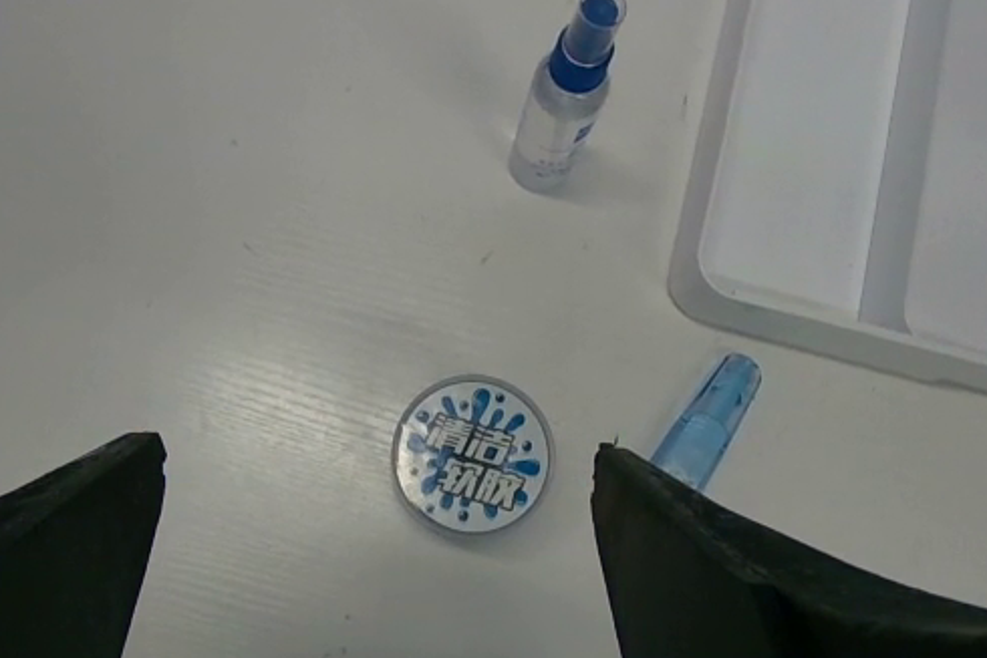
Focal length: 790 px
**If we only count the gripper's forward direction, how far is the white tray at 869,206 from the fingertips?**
Along the gripper's pointing direction, the white tray at 869,206 lies ahead of the fingertips by 9.2 inches.

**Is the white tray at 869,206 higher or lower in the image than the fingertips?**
The white tray at 869,206 is higher in the image.

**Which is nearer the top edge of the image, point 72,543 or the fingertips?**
The fingertips are closer to the top edge than point 72,543.

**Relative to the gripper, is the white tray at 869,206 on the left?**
nope

